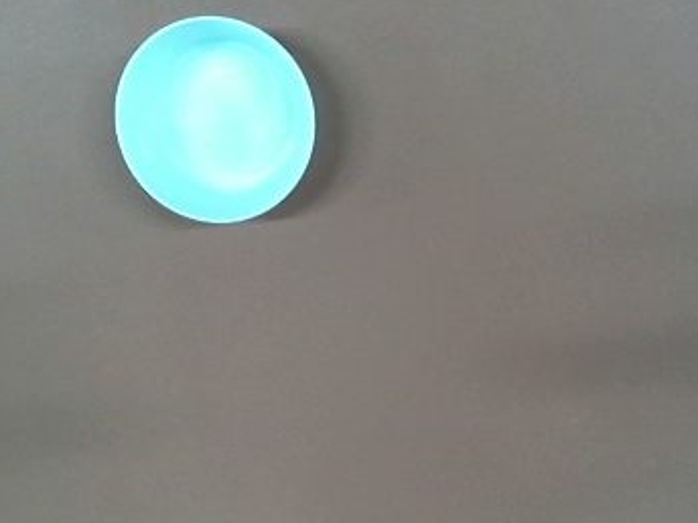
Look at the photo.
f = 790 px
[request] need width of the blue bowl
(in mm)
[reply] 123 mm.
[request] How far does the camera sit from the blue bowl in mm?
[reply] 504 mm.
